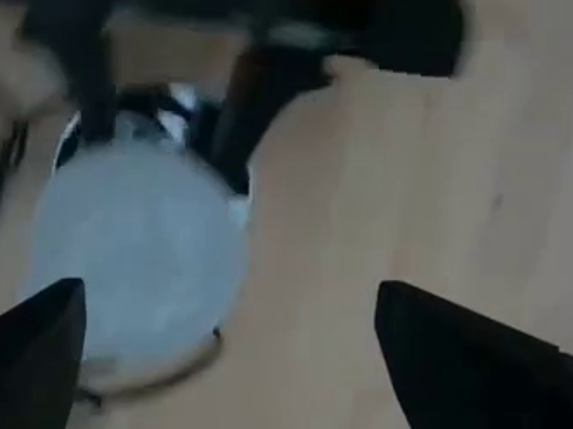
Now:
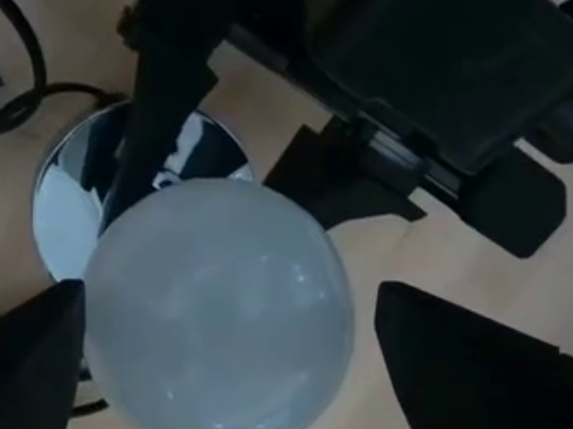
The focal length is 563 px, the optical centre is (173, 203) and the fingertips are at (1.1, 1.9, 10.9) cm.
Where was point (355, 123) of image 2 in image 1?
[259, 30]
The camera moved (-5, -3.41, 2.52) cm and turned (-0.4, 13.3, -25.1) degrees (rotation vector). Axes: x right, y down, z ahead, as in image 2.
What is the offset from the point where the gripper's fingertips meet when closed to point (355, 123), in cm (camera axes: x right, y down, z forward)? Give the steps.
Same point in image 1: (259, 30)
Lens distortion: small
Without the rotation = (259, 30) rotated by (0.4, -13.3, 25.1) degrees = (196, 54)
Parallax in x = 196 - 355 = -159 px
Pixels from centre = 196 - 173 = 23 px
Depth = (focal length · move right - pixels from centre · move ahead) / parallax = (563 · (-5) - 23 · 2.52) / (-159) = (-2815 - 57.96) / (-159) = -2872.96 / (-159) = 18.1 cm
Right of the camera = (x - centre x) · depth / focal length = (355 - 173) · 18.1 / 563 = 5.9 cm
Down from the camera = (y - centre y) · depth / focal length = (123 - 203) · 18.1 / 563 = -2.6 cm
Offset = (right, down, depth) - fingertips = (5.9, -2.6, 18.1) - (1.1, 1.9, 10.9) = (4.8, -4.5, 7.2) cm
If I closed now, would that point be between the fingertips? no
